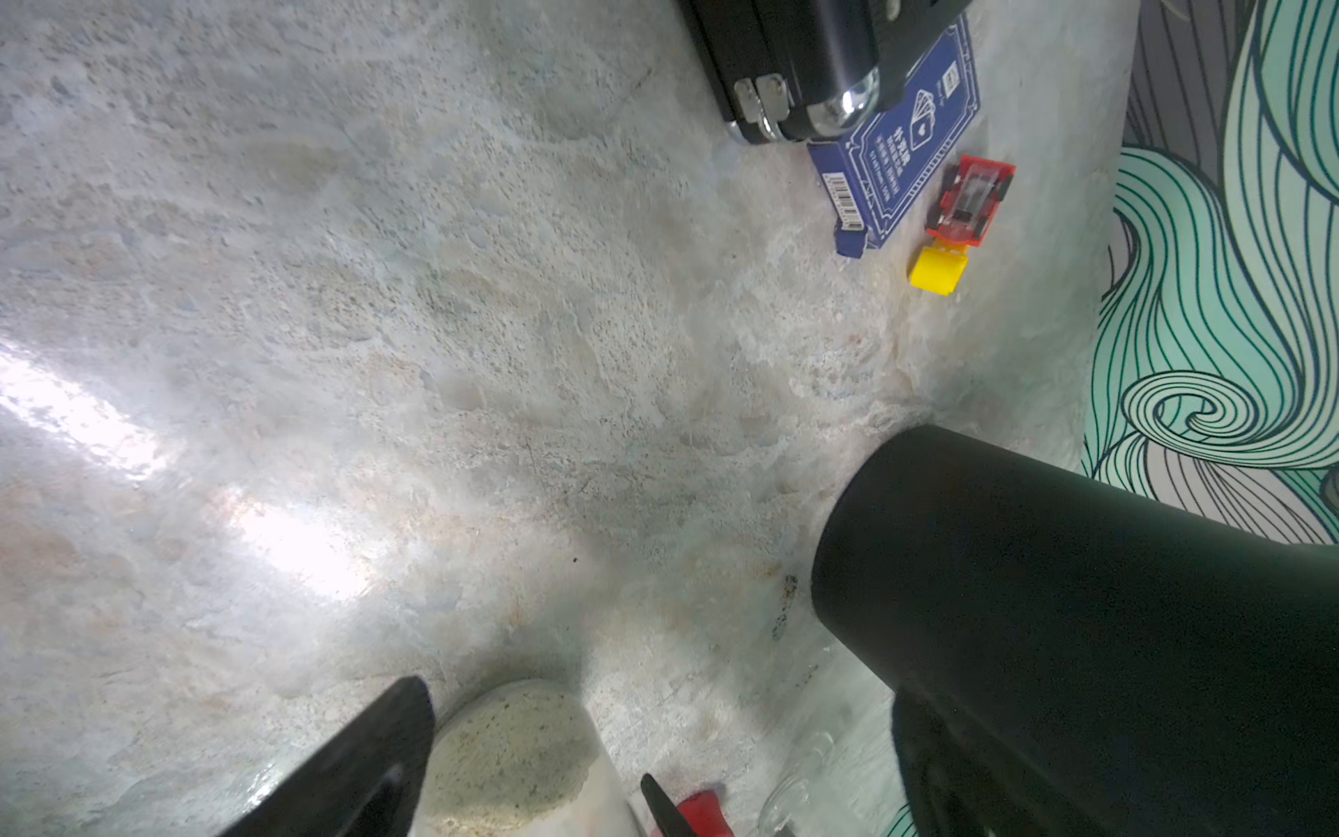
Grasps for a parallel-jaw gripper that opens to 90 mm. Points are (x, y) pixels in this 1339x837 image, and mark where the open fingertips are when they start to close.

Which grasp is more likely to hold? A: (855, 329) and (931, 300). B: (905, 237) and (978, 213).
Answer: B

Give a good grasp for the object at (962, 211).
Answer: [[912, 304], [978, 147]]

